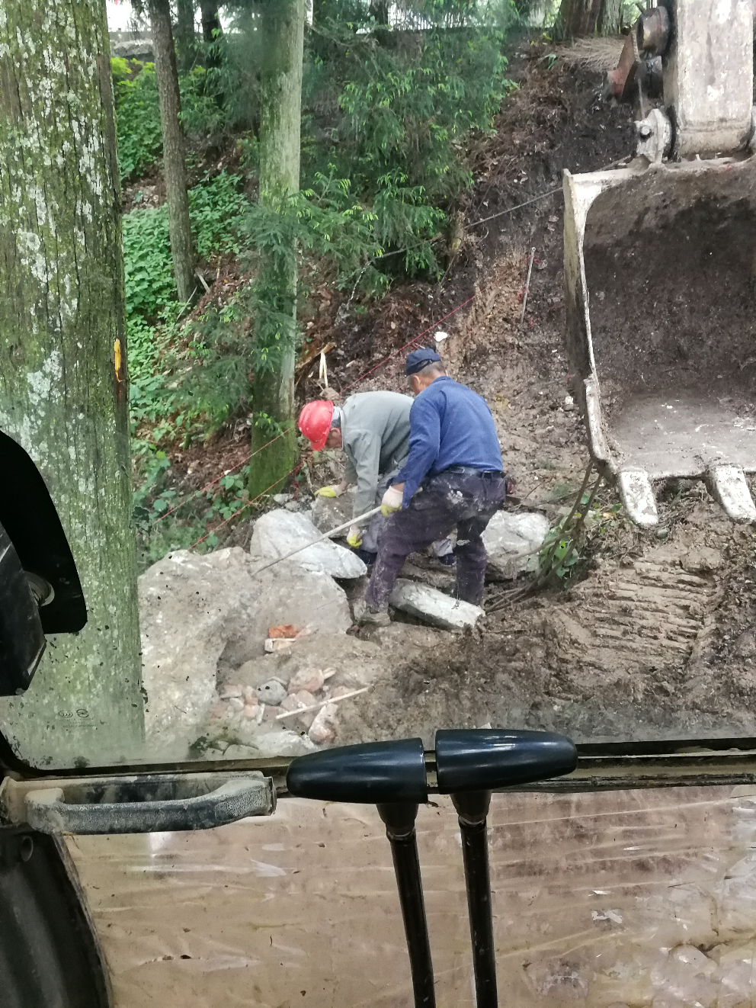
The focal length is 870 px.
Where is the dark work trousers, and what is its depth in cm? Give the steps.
Position in the image: (437, 524)
Edge pixels: (365, 598), (502, 476)
Apparent size = √((502 − 365)² + (598 − 476)²) = 183 px
Real size ≈ 99.6 cm
Distance from the camera = focal length × real size / apparent size = 870 × 99.6 / 183 = 473.5 cm
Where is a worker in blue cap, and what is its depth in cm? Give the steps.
Position in the image: (440, 483)
Edge pixels: (384, 624), (439, 356)
Apparent size = √((439 − 384)² + (624 − 356)²) = 274 px
Real size ≈ 147.5 cm
Distance from the camera = focal length × real size / apparent size = 870 × 147.5 / 274 = 468.3 cm
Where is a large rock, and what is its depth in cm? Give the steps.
Position in the image: (218, 628)
Edge pixels: (145, 688), (296, 566)
Apparent size = √((296 − 145)² + (688 − 566)²) = 194 px
Real size ≈ 105.3 cm
Distance from the camera = focal length × real size / apparent size = 870 × 105.3 / 194 = 472.2 cm
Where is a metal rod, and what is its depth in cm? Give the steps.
Position in the image: (319, 538)
Edge pixels: (253, 573), (380, 506)
Apparent size = √((380 − 253)² + (573 − 506)²) = 144 px
Real size ≈ 77.6 cm
Distance from the camera = focal length × real size / apparent size = 870 × 77.6 / 144 = 468.8 cm
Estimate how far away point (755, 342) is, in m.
5.377
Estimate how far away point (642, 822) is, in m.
4.442
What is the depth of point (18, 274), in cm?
419.4
